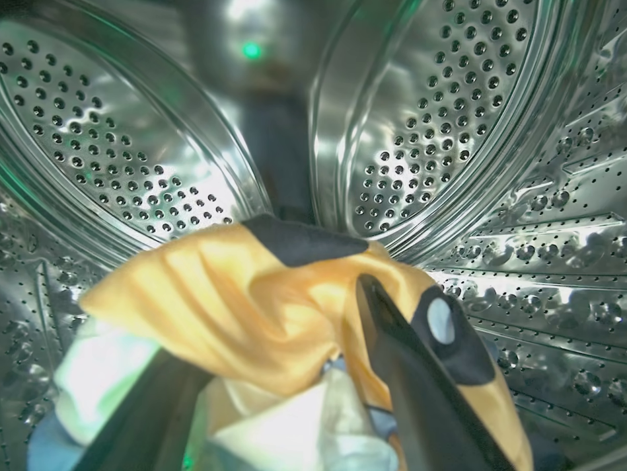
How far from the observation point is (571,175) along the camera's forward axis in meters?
0.25

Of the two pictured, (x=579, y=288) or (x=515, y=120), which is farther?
(x=515, y=120)

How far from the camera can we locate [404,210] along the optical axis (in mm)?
349

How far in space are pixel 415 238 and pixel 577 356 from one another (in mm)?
177

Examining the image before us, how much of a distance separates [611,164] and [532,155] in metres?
0.07

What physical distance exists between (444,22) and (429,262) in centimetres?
22.2

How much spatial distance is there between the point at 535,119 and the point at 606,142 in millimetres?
68

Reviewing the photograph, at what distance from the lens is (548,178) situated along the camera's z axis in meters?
0.27

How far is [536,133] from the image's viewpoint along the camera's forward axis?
28.7 cm

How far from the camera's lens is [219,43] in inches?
9.92

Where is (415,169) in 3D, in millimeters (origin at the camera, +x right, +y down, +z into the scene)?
(104, -67, 332)

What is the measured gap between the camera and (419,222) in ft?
1.15

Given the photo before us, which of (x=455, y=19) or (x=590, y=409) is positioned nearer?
(x=590, y=409)

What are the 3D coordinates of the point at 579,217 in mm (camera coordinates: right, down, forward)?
(192, -13, 236)

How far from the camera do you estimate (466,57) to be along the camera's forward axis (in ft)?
0.92

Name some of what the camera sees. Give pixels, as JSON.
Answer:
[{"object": "clothes", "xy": [210, 296]}]

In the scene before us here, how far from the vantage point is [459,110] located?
302 mm

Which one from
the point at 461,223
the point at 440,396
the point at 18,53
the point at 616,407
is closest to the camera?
the point at 440,396
